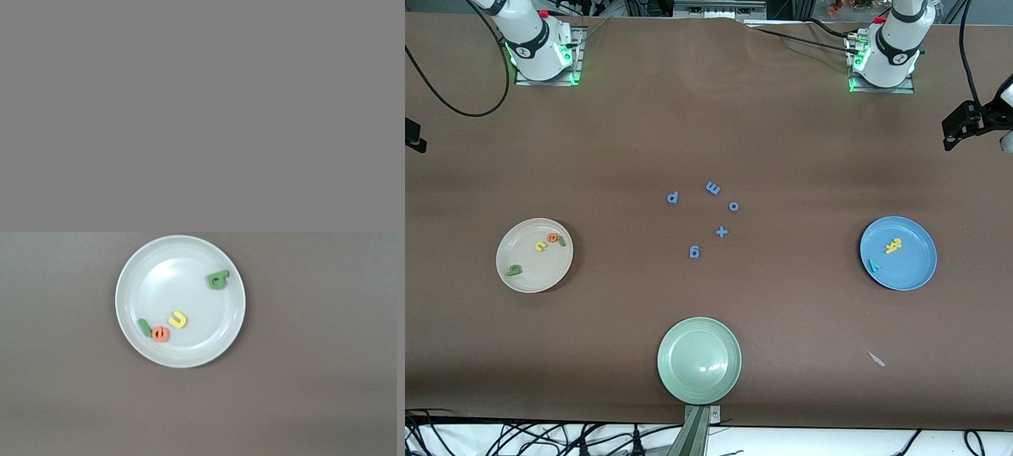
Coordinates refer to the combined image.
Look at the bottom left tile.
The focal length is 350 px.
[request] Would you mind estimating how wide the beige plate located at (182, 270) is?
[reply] 20.1 cm
